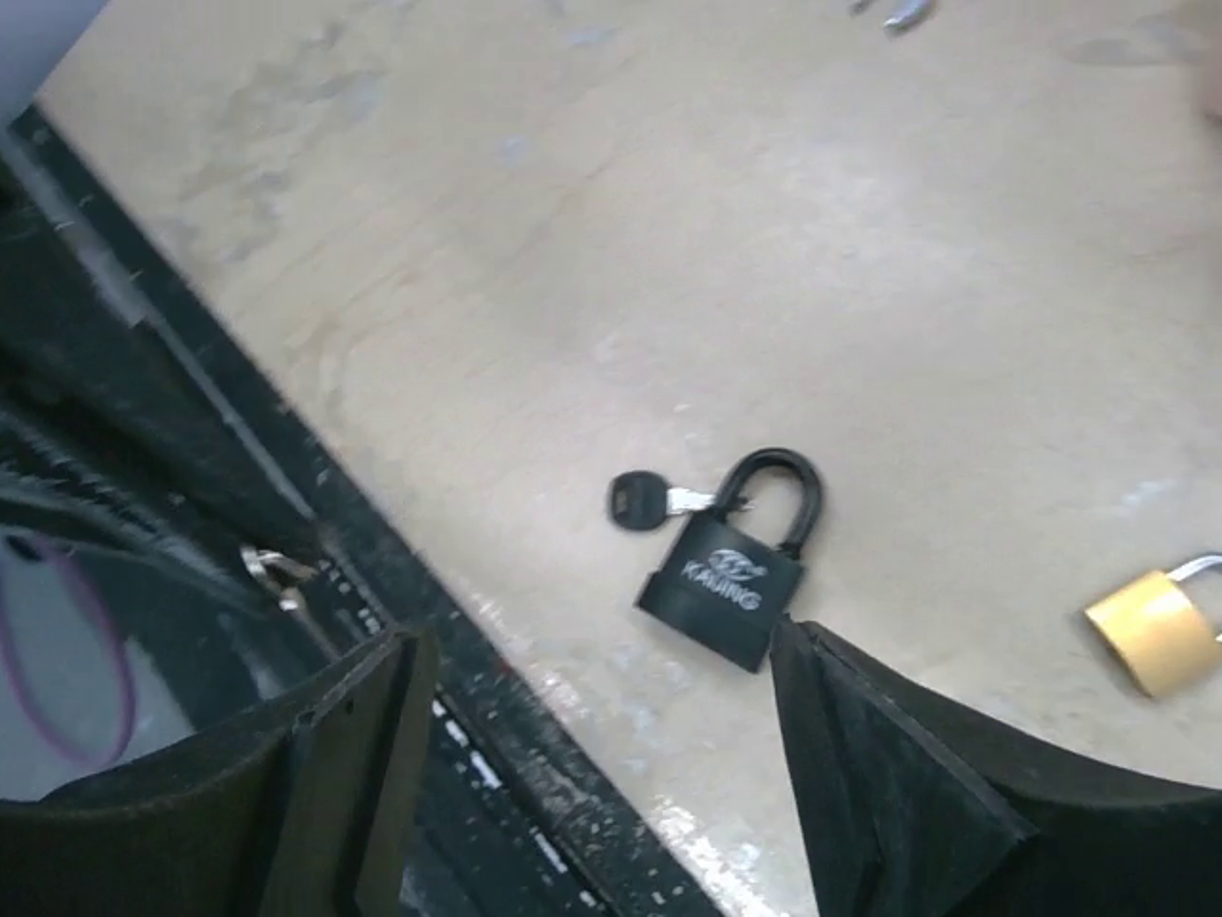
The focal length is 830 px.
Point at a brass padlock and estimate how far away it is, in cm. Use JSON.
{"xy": [1150, 621], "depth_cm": 29.4}
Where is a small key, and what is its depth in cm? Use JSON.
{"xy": [644, 501], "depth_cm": 36.7}
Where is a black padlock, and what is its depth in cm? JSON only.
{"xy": [722, 587], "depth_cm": 32.9}
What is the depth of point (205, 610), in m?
0.426
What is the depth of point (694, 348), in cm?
38.0
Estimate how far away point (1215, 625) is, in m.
0.298
